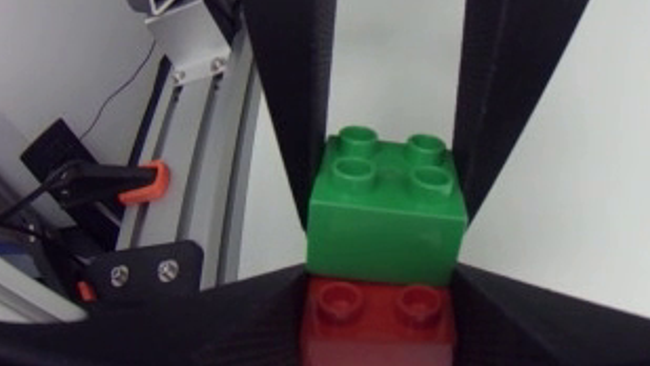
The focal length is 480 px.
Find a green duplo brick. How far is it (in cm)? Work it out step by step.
Pixel: (388, 224)
Opposite edges: (312, 197), (465, 215)
Size in pixels = √((465 − 312)² + (215 − 197)²) = 154 px
Actual size ≈ 3.0 cm
Depth = focal length × actual size / size in pixels = 480 × 3.0 / 154 = 9.4 cm
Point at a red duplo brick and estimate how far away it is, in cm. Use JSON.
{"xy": [377, 329], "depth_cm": 9.3}
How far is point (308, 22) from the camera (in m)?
0.086
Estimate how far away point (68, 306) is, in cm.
17.1
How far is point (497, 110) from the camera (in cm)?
9.4
